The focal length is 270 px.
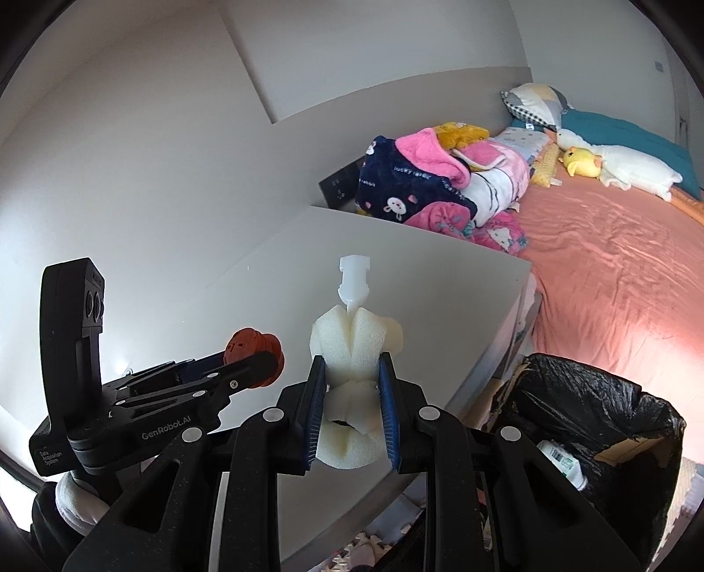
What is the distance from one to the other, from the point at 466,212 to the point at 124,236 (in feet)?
2.153

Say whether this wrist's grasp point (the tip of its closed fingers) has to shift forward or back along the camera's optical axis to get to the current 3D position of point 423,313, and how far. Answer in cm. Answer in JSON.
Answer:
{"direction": "forward", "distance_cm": 16.8}

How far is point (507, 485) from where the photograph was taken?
1.86 inches

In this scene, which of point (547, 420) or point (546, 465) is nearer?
point (546, 465)

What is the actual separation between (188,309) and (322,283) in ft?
1.004

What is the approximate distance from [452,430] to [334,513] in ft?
0.610

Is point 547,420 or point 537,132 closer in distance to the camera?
point 547,420

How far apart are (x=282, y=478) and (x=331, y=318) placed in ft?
0.633

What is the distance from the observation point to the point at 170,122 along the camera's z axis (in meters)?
0.330

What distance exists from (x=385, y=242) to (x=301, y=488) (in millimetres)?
352

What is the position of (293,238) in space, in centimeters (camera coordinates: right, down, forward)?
(-11.8, -11.6, 52.4)

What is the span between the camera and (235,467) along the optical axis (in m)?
0.055

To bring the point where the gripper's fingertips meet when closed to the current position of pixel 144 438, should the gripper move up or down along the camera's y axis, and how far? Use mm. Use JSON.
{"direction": "down", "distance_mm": 25}

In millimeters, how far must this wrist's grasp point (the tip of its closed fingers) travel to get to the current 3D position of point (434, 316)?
184

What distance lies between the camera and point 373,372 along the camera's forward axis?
11.5cm

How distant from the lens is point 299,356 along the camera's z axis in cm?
31.2

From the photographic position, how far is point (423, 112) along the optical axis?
2.436 ft

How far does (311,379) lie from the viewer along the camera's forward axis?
101 mm

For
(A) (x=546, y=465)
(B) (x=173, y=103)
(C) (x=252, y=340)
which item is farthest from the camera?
(B) (x=173, y=103)

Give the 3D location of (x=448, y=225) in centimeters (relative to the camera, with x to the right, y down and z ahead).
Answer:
(17.1, -12.8, 45.1)

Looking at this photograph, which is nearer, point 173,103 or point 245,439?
point 245,439

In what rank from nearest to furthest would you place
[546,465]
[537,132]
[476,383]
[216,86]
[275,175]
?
[546,465] → [476,383] → [216,86] → [275,175] → [537,132]

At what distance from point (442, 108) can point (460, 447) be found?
3.579 ft

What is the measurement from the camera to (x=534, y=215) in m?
0.731

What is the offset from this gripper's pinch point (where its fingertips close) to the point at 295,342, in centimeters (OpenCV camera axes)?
(-7.3, 2.1, 20.0)

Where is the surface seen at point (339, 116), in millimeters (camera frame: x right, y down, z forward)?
(-32, -447, 563)

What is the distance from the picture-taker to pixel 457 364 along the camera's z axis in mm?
242
